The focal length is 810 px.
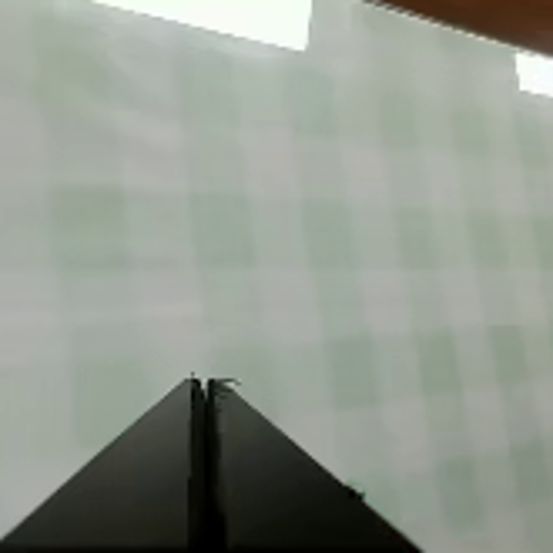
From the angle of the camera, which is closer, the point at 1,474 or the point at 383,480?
the point at 1,474

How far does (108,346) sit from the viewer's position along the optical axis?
0.360 meters

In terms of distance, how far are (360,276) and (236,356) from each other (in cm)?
10.9

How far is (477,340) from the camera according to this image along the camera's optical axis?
541 millimetres

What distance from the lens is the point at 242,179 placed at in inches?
17.12

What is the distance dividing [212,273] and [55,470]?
0.129 meters

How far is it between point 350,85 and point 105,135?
0.188 metres

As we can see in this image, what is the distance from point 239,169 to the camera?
0.434 meters

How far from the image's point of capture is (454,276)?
538 mm

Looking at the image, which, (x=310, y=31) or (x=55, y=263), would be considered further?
(x=310, y=31)

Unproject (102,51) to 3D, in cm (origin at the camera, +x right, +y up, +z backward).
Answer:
(-8.5, 11.0, -39.0)

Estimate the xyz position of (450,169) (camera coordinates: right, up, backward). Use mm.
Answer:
(118, 73, -560)

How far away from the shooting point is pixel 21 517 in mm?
318

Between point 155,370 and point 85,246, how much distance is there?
0.066m

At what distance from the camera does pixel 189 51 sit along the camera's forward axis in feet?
1.401

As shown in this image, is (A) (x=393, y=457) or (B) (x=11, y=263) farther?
(A) (x=393, y=457)

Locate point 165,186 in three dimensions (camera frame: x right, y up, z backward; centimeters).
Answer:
(-5.5, 4.5, -39.9)

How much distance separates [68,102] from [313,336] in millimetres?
180

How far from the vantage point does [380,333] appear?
480 mm

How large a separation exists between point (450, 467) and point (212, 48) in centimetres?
28.6

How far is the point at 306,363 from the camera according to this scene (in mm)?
437
